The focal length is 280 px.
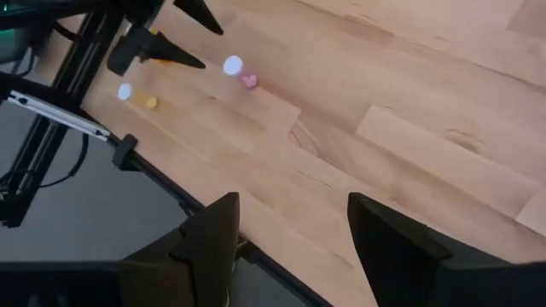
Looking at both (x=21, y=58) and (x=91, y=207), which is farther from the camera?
(x=91, y=207)

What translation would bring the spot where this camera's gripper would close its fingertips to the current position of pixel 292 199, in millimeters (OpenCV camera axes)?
(20, 41, 266)

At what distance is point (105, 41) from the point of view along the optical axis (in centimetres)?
52.7

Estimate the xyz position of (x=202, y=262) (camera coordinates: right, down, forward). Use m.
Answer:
(-0.016, 0.025, 0.065)

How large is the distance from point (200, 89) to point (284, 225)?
0.830 ft

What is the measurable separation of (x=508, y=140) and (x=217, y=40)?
41.4 cm

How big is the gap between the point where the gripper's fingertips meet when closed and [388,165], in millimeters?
265

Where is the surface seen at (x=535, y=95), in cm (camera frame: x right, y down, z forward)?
(28.5, -6.5, 29.4)

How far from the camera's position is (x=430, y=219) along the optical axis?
316 millimetres

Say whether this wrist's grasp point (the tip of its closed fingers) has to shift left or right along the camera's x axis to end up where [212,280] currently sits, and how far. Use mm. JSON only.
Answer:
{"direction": "left", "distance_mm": 26}

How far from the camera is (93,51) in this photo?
52.7cm

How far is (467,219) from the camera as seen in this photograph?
0.993 feet

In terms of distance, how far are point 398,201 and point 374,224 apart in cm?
27.7

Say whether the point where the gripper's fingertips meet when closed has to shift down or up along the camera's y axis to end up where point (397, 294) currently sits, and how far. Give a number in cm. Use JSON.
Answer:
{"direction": "down", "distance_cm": 1.9}

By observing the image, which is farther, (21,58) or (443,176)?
(21,58)

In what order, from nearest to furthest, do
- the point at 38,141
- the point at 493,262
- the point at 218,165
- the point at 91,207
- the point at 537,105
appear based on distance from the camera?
1. the point at 493,262
2. the point at 537,105
3. the point at 218,165
4. the point at 38,141
5. the point at 91,207

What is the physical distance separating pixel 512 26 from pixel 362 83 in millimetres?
168

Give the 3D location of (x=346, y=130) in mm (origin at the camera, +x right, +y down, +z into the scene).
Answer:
(100, -34, 359)

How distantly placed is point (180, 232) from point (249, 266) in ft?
1.124

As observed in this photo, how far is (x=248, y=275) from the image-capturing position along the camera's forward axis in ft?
1.268

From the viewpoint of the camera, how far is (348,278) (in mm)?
340

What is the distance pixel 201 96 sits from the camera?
44.6 cm

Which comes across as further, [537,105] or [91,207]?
[91,207]

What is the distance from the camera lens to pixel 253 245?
0.387 metres

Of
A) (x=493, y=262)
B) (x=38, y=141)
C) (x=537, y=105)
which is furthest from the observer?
(x=38, y=141)

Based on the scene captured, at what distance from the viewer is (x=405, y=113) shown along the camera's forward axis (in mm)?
337

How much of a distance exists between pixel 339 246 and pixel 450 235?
0.408 ft
